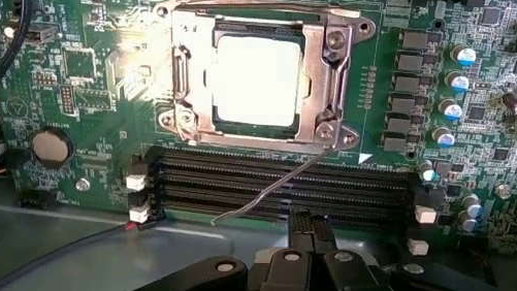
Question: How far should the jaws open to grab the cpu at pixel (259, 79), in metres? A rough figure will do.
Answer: 0.04

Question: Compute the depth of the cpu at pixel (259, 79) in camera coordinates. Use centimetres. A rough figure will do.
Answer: 19

